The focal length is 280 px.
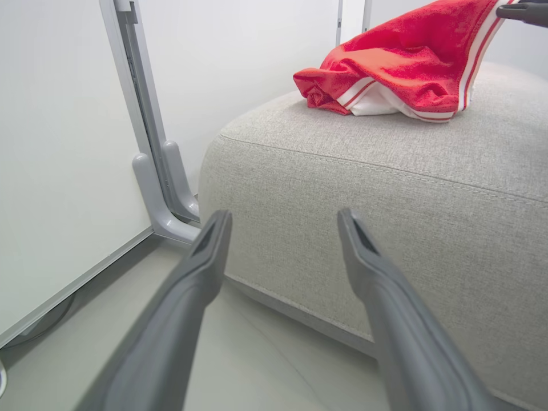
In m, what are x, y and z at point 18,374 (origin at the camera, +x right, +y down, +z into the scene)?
(-0.412, 0.273, 0.459)

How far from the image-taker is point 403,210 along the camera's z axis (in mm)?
255

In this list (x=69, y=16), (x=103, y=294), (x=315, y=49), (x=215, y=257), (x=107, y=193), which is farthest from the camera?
(x=315, y=49)

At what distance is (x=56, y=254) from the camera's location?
48.1cm

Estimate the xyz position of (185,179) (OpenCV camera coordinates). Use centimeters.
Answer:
(-21.3, -6.4, 69.3)

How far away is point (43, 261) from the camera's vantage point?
465mm

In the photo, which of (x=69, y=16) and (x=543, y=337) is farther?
(x=69, y=16)

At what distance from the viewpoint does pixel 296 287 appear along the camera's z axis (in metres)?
0.375

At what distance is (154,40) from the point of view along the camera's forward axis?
21.26 inches

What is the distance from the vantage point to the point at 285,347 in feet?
1.559

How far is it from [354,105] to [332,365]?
0.392 metres

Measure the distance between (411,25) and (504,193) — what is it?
8.57 inches

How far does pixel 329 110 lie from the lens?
35.8cm

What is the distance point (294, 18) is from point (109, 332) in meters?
1.055

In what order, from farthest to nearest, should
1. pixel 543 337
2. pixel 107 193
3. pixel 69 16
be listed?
pixel 107 193, pixel 69 16, pixel 543 337

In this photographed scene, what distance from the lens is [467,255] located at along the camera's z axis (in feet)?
0.768

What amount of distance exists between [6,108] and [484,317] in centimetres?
61.3

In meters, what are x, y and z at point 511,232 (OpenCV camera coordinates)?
(0.196, 0.022, 0.215)

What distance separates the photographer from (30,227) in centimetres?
43.7

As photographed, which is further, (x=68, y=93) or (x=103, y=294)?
(x=103, y=294)

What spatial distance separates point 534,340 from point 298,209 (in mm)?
249

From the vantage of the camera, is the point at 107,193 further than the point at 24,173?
Yes

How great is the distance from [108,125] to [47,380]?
16.77 inches
